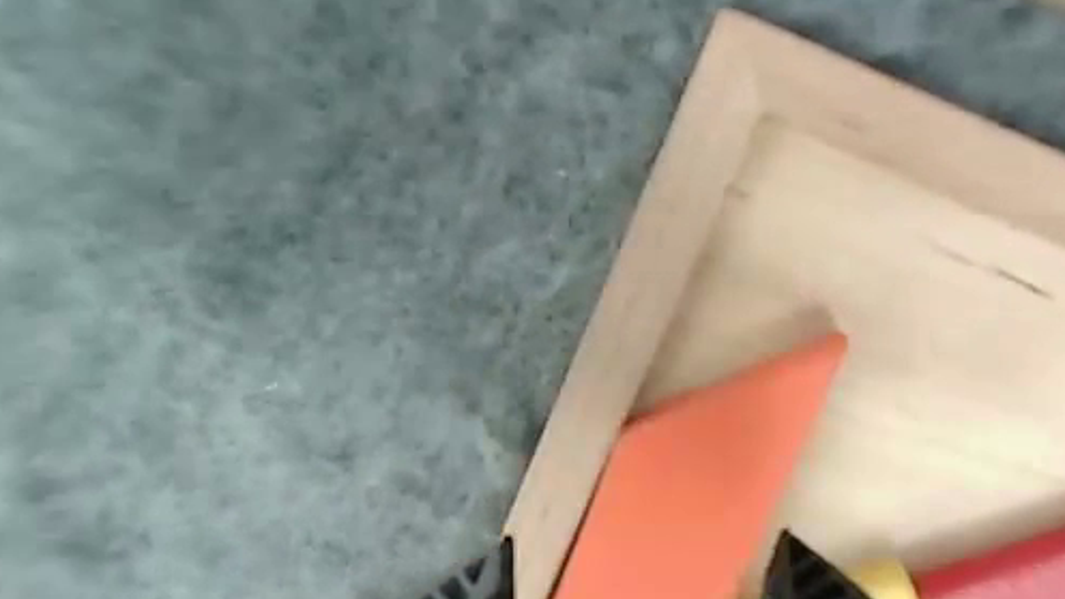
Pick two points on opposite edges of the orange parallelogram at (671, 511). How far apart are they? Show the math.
Physical size ≈ 2.6 cm
Endpoints: (600, 481), (758, 549)
Apparent size = √((758 − 600)² + (549 − 481)²) = 172 px
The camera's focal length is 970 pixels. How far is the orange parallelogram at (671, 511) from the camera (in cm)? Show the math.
Distance from the camera = focal length × physical size ÷ apparent size = 970 × 2.6 ÷ 172 = 14.7 cm
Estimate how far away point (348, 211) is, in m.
0.144
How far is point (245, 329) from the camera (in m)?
0.151
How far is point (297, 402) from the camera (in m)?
0.154
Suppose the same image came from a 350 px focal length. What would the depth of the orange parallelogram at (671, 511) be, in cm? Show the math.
Distance from the camera = focal length × physical size ÷ apparent size = 350 × 2.6 ÷ 172 = 5.3 cm
